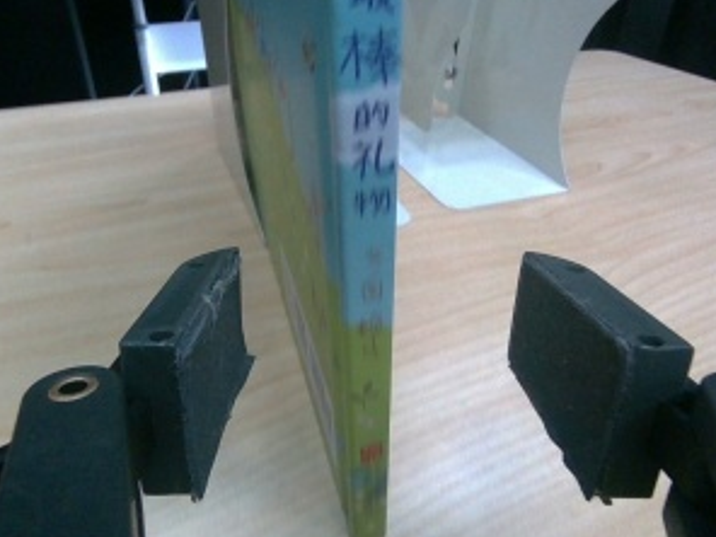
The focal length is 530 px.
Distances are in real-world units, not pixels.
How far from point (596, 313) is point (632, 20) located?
1630 mm

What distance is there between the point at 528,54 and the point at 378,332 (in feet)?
1.007

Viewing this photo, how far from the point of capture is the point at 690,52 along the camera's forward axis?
53.54 inches

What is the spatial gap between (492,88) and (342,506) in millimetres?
321

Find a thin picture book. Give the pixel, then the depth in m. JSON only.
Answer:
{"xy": [339, 262], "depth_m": 0.086}

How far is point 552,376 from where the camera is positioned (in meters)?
0.093

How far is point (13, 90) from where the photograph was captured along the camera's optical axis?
158.7cm

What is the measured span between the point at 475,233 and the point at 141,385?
9.35 inches

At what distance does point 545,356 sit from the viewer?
0.311ft

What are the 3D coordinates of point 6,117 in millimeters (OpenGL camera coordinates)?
(-270, 116, -388)

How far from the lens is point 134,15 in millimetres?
1567

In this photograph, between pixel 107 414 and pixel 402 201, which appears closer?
pixel 107 414

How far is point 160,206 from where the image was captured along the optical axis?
0.292m

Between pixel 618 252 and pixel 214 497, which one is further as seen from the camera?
pixel 618 252

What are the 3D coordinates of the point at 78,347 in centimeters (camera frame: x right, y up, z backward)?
(-11.1, -3.1, -20.2)

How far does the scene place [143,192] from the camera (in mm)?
305

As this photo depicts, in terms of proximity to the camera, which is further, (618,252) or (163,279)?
(618,252)

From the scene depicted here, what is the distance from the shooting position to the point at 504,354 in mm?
211
